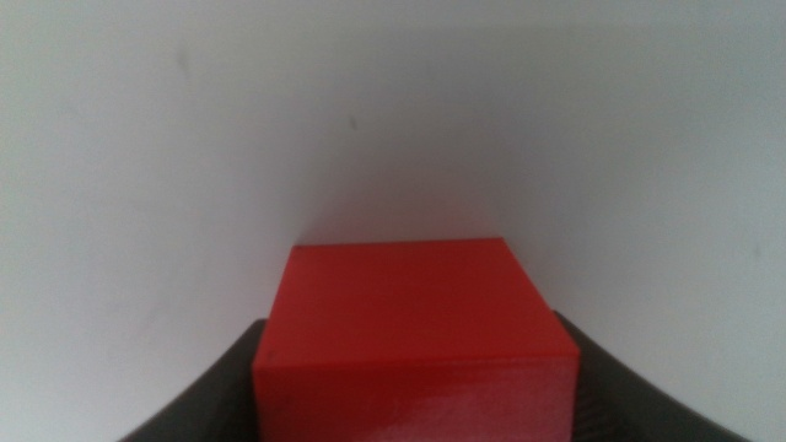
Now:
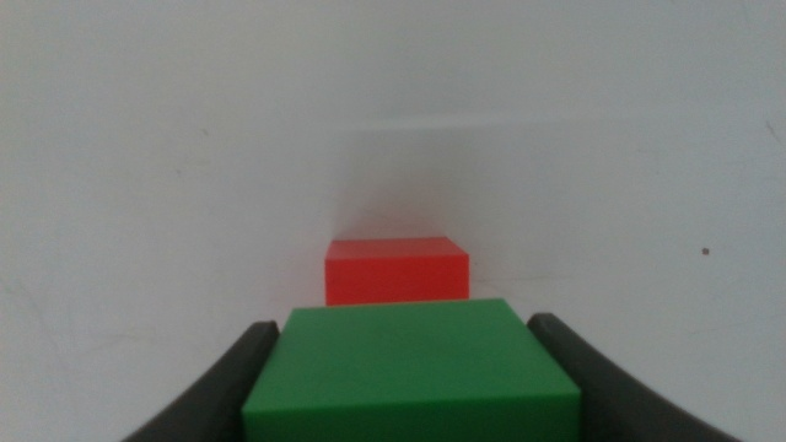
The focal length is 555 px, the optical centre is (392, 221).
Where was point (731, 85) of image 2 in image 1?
out of view
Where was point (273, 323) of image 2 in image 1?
on the gripper
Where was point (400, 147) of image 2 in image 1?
out of view
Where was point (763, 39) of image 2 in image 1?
out of view
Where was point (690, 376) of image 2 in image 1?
out of view
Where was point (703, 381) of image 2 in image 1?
out of view
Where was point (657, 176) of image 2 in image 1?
out of view
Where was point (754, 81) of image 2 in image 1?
out of view
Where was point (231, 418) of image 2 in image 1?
on the gripper
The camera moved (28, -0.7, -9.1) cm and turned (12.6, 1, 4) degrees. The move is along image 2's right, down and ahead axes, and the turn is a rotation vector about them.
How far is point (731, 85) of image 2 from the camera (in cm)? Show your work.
Same point in image 1: out of view, so can't triangulate
Depth ≈ 24.4 cm
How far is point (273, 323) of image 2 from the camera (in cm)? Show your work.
Same point in image 1: it moves with the camera, so can't triangulate
Depth ≈ 11.9 cm
